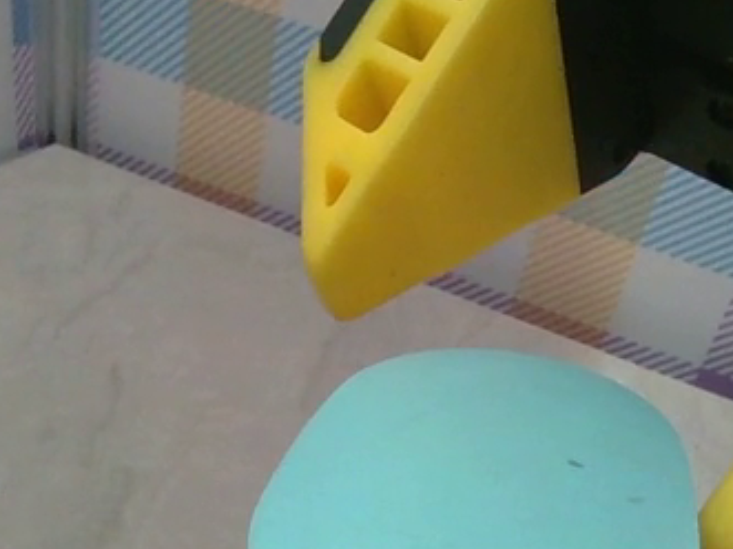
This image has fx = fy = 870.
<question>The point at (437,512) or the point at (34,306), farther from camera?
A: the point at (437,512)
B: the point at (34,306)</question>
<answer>B</answer>
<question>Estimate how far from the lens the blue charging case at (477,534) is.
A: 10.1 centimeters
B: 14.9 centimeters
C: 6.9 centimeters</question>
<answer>C</answer>
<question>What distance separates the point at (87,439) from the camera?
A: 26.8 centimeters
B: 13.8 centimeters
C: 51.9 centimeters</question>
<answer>C</answer>
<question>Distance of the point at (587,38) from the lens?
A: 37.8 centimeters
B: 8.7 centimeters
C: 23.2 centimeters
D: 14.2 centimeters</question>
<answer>D</answer>
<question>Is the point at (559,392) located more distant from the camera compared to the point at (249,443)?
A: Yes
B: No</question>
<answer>B</answer>
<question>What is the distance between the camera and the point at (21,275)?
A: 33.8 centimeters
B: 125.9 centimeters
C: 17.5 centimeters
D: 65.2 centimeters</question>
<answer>D</answer>
